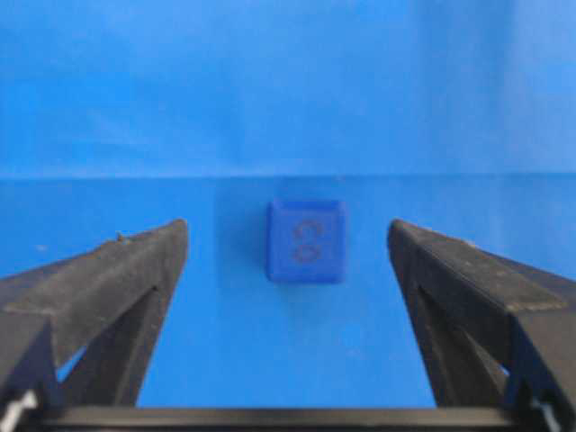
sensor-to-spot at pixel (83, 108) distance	33.2 centimeters
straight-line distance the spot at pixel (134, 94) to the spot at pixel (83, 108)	3.1 centimeters
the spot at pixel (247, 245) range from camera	32.8 centimeters
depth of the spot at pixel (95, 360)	13.1 centimeters
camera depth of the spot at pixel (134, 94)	33.3 centimeters
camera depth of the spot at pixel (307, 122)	33.3 centimeters
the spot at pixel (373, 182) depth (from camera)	33.1 centimeters
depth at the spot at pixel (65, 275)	11.3 centimeters
